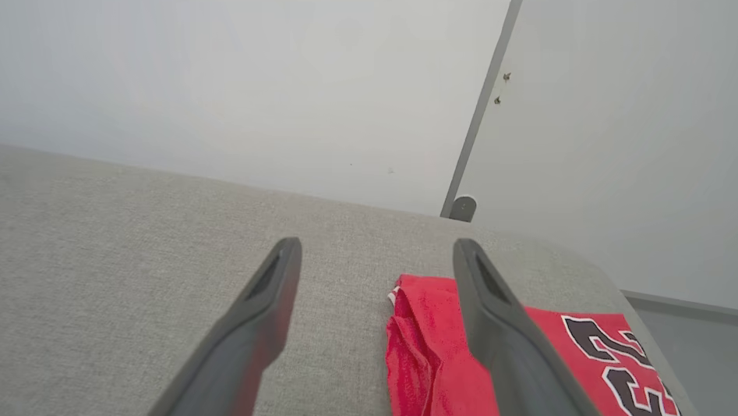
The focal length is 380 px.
Of the point at (106, 332) and the point at (722, 102), the one sitting further away is the point at (722, 102).
The distance between the lens and the point at (268, 88) is 54.3 cm.
Of the point at (379, 10) and the point at (701, 65), the one in front from the camera's view is the point at (379, 10).
Of the two, the point at (485, 414) and the point at (110, 11), the one nearest the camera is the point at (485, 414).
